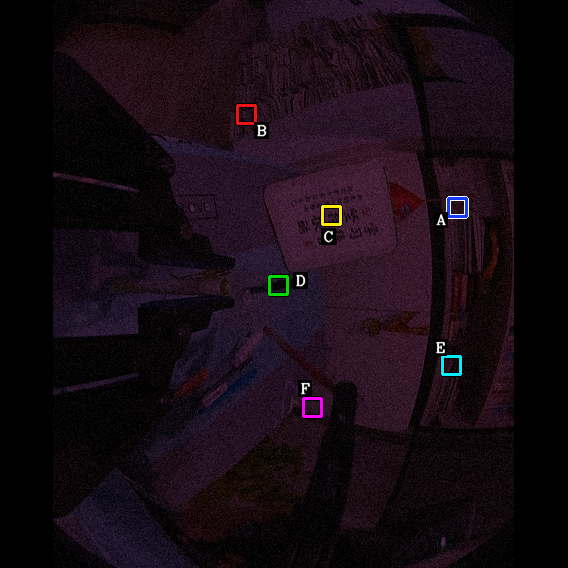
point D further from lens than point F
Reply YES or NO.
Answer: NO.
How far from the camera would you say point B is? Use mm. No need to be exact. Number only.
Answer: 866
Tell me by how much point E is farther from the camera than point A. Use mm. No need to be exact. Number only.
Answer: 118
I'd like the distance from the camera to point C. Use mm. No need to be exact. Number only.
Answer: 390
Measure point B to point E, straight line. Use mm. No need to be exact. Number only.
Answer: 1496
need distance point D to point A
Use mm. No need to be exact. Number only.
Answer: 675
